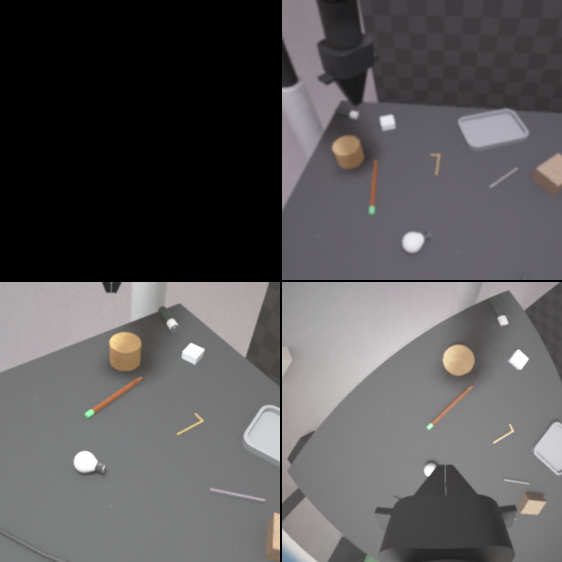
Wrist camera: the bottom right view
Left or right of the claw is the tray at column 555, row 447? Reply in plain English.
Right, as far as I can tell.

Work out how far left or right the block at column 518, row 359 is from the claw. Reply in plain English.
15.4 centimetres to the right or so.

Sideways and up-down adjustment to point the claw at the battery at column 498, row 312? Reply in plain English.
Shift it 11.3 centimetres to the right and 22.2 centimetres up.

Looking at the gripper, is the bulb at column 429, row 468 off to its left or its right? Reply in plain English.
Left, no doubt.

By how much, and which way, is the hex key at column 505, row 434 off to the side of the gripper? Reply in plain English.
It's 14.1 centimetres to the right.

